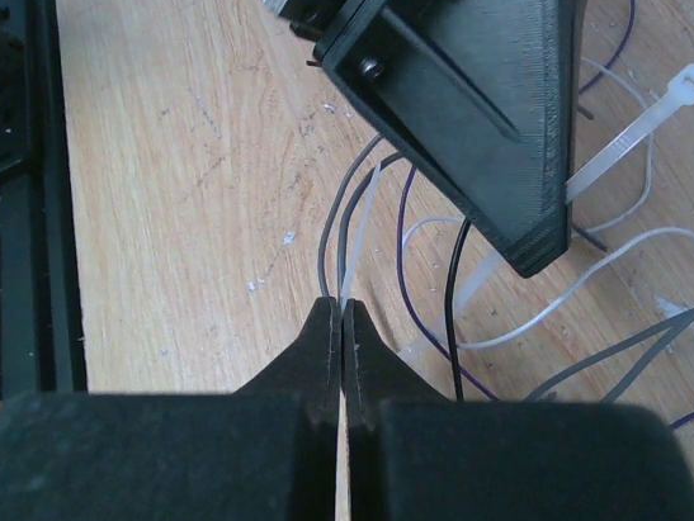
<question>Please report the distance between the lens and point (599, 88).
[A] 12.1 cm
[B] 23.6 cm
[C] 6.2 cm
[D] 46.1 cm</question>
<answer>B</answer>
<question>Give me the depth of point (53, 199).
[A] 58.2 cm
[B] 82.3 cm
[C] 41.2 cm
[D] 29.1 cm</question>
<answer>D</answer>
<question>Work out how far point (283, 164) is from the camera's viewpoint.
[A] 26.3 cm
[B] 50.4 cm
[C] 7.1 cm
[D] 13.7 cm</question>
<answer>A</answer>
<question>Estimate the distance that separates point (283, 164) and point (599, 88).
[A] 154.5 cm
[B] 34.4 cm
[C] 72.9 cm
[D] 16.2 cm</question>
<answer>D</answer>
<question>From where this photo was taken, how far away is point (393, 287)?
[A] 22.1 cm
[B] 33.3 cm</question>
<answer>A</answer>
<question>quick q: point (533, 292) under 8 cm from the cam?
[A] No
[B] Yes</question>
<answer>A</answer>
